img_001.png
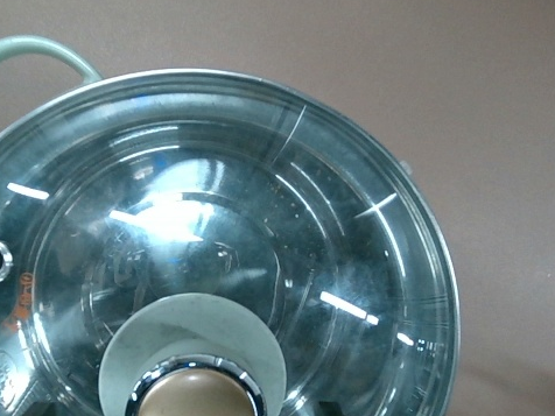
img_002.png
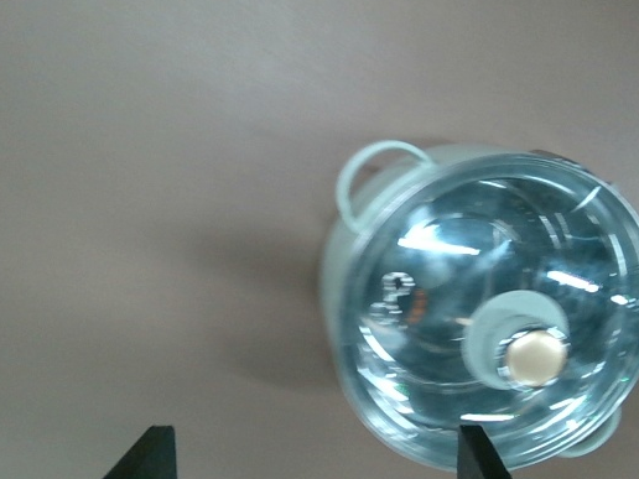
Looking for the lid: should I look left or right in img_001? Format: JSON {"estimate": "left"}
